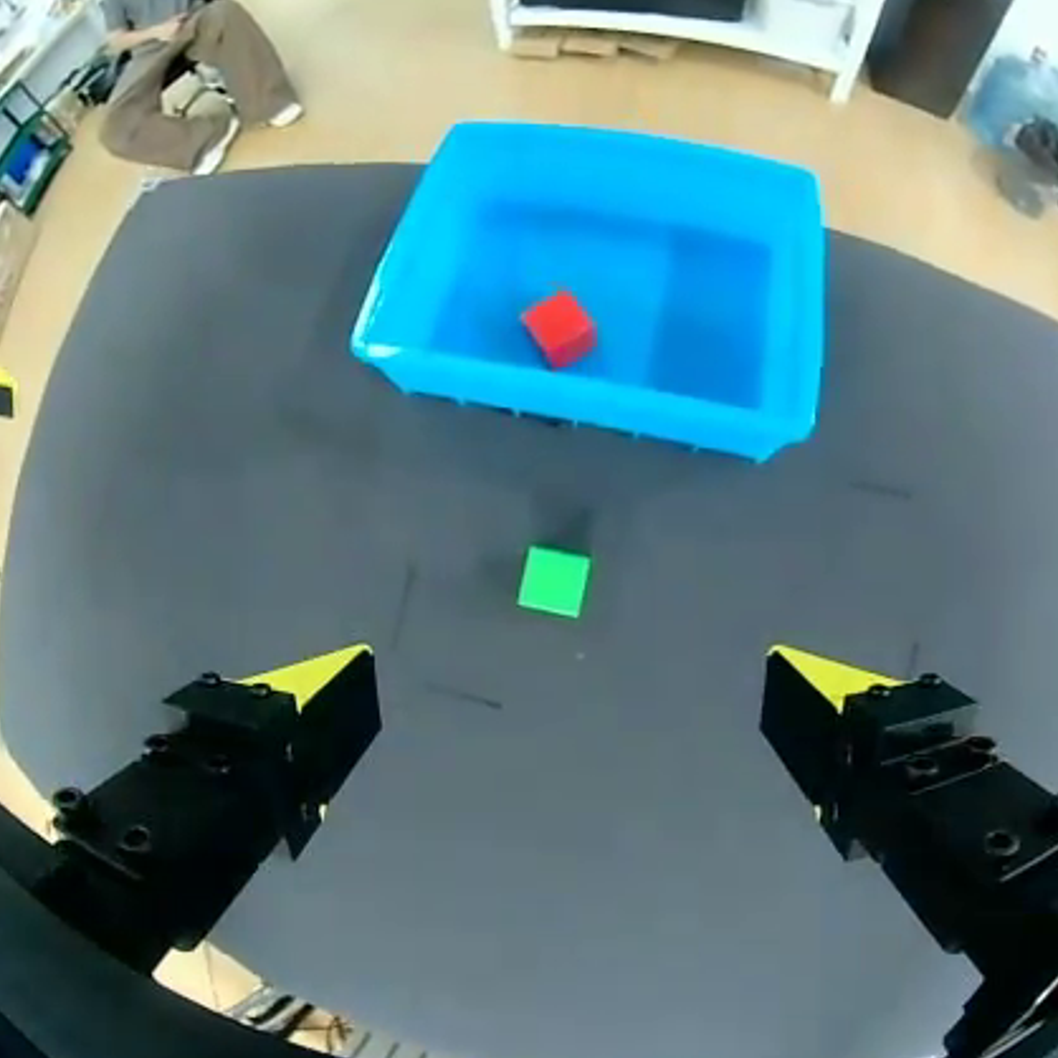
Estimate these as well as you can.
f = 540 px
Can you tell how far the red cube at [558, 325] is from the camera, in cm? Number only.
28.3
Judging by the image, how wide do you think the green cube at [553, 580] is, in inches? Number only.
1.3
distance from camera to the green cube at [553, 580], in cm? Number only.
25.8
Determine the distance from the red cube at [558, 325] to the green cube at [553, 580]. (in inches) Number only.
5.3
